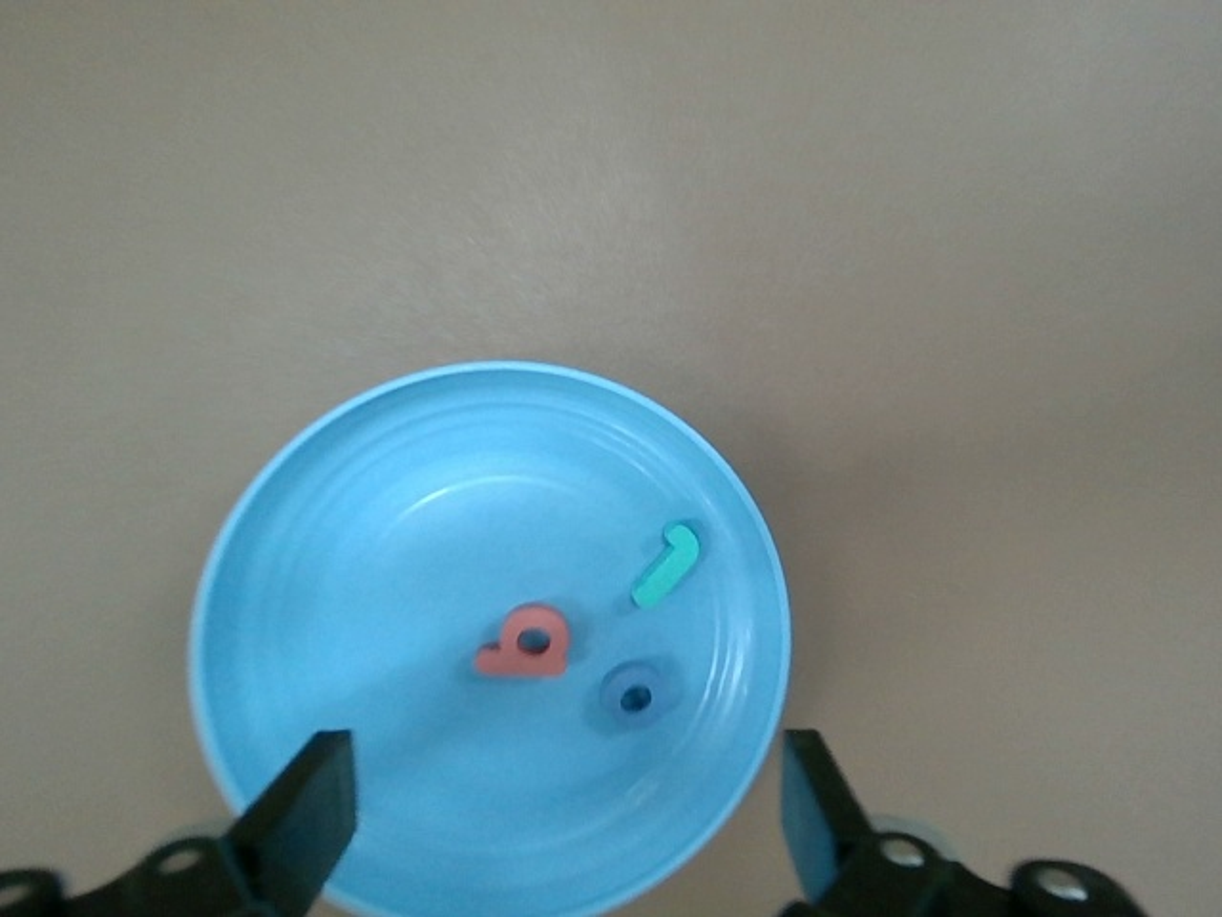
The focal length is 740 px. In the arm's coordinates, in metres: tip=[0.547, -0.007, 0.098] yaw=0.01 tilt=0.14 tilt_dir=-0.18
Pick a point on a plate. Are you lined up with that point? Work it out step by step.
Plate: pixel (382, 553)
Where the gripper would land: (550, 611)
Error right in the image ≈ -0.057 m
Error up in the image ≈ 0.023 m
Image right, in the arm's axes = (cos(yaw), sin(yaw)) = (cos(0.01), sin(0.01)) = (1.000, 0.010)
Image up, in the arm's axes = (-sin(yaw), cos(yaw)) = (-0.010, 1.000)
Move = error right × image right + error up × image up = -0.057 × (1.000, 0.010) + 0.023 × (-0.010, 1.000) = (-0.057, 0.022) m
Target = tip + move = (0.547, -0.007) + (-0.057, 0.022) = (0.490, 0.015) m
Distance to move = √((-0.057)² + 0.022²) = 0.061 m
Lined up (within 0.02 m)? 0.061 ≥ 0.02, so no
